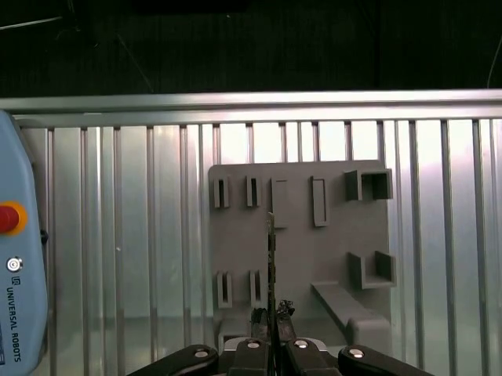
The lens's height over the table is 369 mm.
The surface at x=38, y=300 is 36 mm above the table.
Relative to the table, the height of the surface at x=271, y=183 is 18 mm.
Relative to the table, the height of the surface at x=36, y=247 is 34 mm.
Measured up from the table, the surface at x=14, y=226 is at 43 mm.
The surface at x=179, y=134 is 0 mm above the table.
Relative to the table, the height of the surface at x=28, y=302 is 36 mm.
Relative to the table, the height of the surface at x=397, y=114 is 0 mm.
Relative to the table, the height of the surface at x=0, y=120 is 36 mm.
